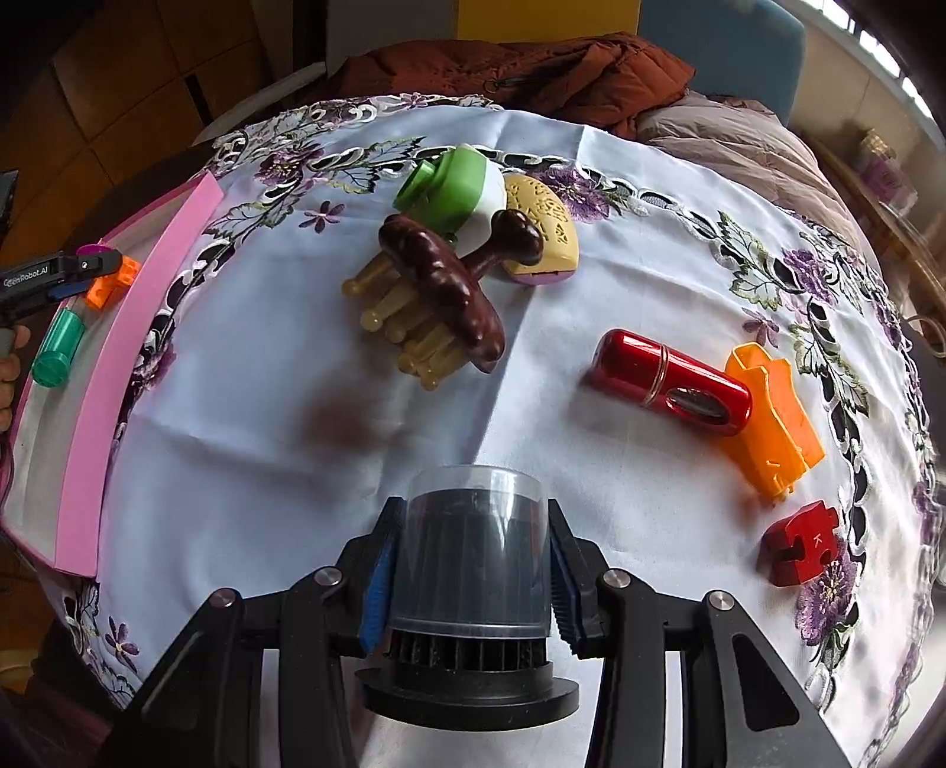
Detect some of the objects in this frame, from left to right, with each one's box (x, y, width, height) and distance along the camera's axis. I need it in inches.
1. red perfume atomizer: [591, 329, 161, 108]; 4.7 in
2. orange plastic part: [722, 343, 103, 155]; 4.3 in

